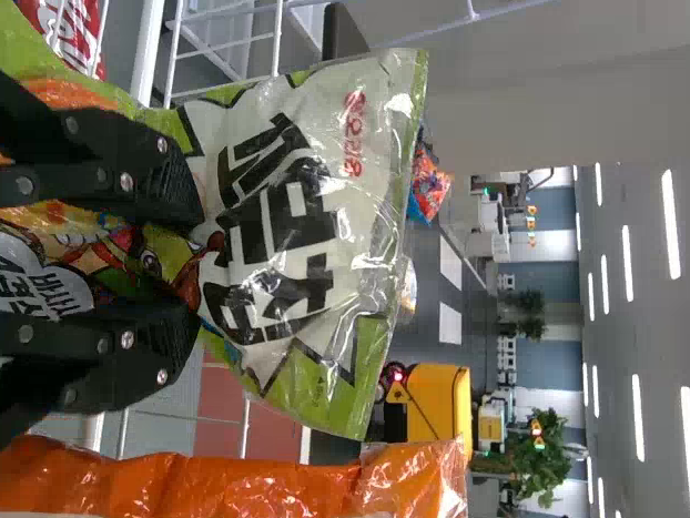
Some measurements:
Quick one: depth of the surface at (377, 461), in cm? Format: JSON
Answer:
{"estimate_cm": 16.5}
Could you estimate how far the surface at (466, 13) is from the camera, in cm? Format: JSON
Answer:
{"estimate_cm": 141.0}
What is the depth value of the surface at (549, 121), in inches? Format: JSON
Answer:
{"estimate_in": 64.0}
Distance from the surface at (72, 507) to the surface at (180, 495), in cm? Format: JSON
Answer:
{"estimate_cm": 3.4}
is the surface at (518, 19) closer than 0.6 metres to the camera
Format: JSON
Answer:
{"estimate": false}
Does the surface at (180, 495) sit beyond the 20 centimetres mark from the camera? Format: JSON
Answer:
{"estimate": false}
